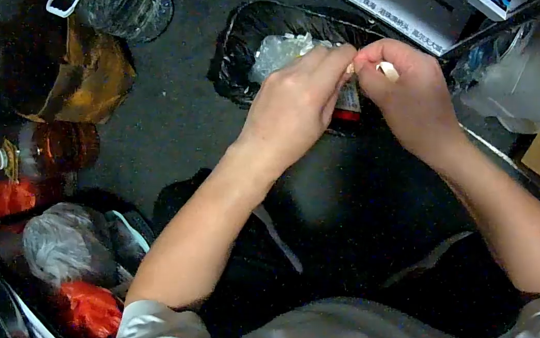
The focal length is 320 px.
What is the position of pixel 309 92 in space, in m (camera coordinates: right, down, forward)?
(0.034, -0.065, 0.265)

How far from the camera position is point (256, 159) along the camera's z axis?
300mm

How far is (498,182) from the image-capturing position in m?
0.234

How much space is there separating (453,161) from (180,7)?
74.8cm

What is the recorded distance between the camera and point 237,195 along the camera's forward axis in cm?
30.6

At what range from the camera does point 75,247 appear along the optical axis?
580 millimetres

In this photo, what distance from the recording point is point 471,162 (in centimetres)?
24.1

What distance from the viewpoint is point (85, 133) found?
783 millimetres

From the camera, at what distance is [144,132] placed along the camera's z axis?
84.4 cm

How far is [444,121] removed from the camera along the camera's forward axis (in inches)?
9.49

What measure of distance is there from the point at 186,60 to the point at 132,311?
0.662 meters

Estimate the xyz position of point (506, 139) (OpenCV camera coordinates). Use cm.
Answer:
(55.4, -5.1, 59.7)

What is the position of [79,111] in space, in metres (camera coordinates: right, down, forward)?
(-0.489, -0.128, 0.695)

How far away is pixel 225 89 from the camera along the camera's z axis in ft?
1.488
